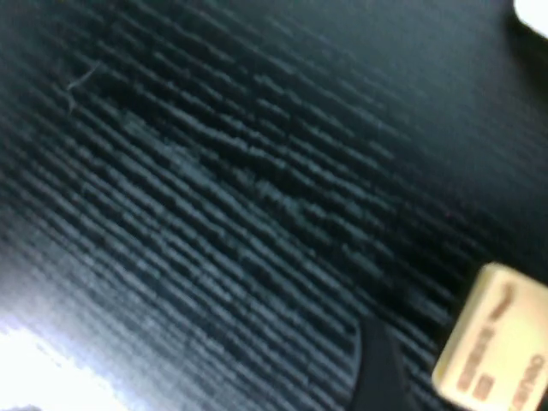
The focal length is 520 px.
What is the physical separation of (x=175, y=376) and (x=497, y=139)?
0.354ft

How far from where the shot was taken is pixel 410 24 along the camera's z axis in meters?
0.140

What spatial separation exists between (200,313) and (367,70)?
0.081 meters

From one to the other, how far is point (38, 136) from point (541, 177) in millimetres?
138

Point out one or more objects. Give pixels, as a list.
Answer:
- pale yellow eraser (497, 343)

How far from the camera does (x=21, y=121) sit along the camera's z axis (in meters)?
0.151

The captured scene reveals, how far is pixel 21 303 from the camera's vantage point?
15.2 cm

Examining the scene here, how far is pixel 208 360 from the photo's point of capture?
0.475ft

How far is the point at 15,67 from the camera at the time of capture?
0.149 m

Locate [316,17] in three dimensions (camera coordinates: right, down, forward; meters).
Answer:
(0.012, -0.054, 0.142)

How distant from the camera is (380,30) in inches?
5.53

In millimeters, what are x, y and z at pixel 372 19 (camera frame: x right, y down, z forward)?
(27, -53, 141)

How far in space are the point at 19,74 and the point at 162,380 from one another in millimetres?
96

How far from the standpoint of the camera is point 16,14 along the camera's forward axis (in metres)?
0.149

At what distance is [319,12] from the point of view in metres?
0.142
